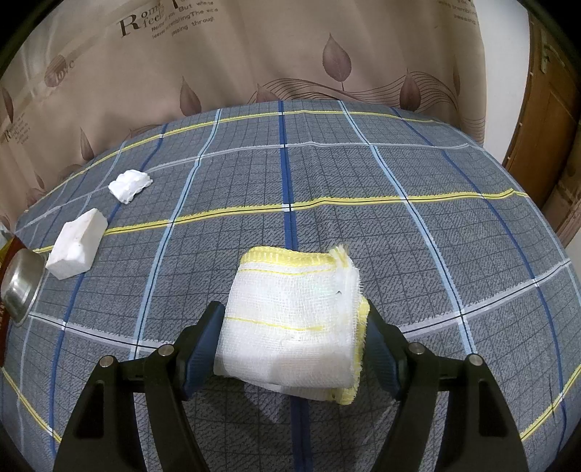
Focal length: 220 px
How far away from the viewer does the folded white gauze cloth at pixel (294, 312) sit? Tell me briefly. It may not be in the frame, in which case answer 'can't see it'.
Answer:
It's roughly 8.6 cm from the lens.
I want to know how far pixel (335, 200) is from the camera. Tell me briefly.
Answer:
Close to 16.3 cm.
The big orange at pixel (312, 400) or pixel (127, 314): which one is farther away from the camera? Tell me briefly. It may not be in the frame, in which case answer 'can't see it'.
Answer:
can't see it
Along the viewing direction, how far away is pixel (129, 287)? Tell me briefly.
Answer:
13.0 cm.
